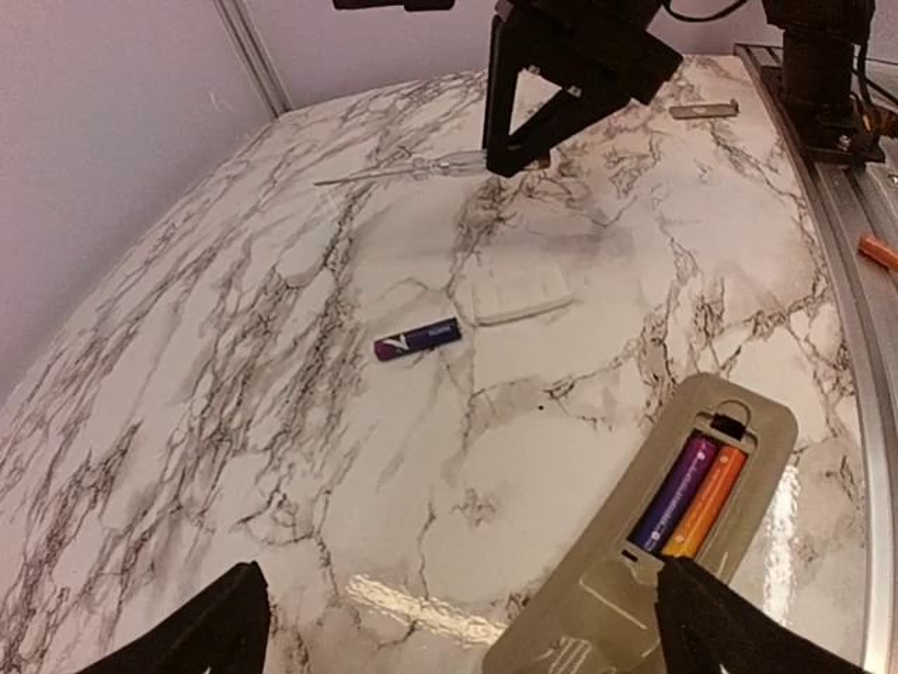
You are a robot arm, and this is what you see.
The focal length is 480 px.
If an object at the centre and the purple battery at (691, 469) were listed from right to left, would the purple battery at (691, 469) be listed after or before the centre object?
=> before
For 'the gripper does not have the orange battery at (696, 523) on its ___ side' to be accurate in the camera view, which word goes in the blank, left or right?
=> left
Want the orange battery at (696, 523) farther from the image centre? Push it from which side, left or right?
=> left
